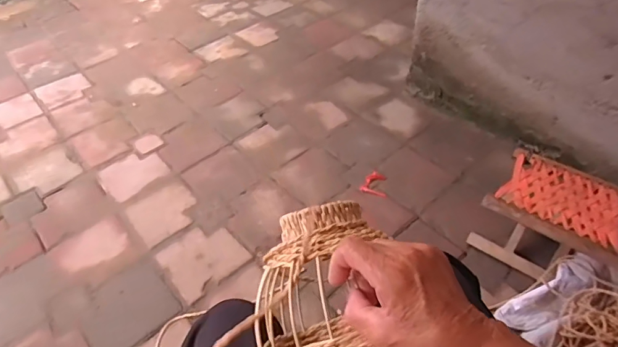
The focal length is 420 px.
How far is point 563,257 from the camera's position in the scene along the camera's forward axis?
993 mm

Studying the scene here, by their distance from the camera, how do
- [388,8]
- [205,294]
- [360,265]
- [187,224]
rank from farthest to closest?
[388,8]
[187,224]
[205,294]
[360,265]

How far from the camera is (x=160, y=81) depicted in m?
1.672

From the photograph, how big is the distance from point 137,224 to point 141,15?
1.375 m

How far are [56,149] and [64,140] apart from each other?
1.72 inches

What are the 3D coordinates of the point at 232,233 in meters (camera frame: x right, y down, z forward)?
(-0.206, 0.162, 1.130)

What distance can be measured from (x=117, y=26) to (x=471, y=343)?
2.214m

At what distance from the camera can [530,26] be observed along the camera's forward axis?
1.141 meters

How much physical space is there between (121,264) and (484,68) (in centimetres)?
118.8

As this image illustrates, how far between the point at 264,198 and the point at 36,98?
1.081 meters

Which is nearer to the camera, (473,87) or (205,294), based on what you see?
(205,294)

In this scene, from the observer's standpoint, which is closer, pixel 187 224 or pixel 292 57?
pixel 187 224

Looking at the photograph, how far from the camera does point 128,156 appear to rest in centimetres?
137.7

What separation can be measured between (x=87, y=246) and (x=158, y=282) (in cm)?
25.4

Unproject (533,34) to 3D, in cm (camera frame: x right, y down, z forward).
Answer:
(61.6, -38.2, 114.4)

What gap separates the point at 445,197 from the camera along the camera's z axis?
3.981 feet

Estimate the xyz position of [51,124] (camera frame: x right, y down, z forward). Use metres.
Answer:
(-0.922, -0.175, 1.485)

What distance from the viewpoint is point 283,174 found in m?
1.281

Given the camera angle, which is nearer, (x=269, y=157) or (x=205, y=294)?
(x=205, y=294)

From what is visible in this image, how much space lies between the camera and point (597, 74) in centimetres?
106.4

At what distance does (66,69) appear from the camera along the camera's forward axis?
1.746m

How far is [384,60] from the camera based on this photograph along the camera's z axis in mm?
1691

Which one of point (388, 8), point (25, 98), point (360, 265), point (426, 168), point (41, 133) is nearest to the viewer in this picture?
point (360, 265)
